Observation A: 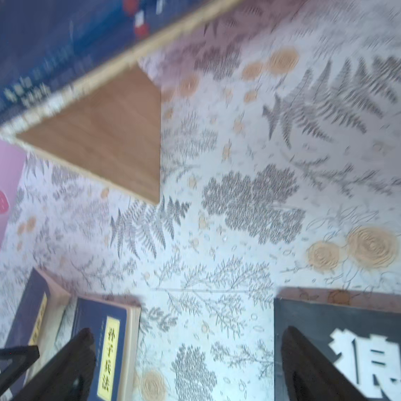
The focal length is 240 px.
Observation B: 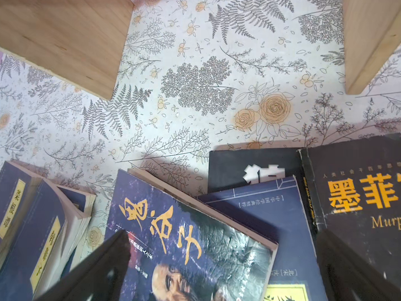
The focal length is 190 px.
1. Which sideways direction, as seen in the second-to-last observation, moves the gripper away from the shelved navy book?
right
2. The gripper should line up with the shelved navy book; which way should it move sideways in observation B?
right
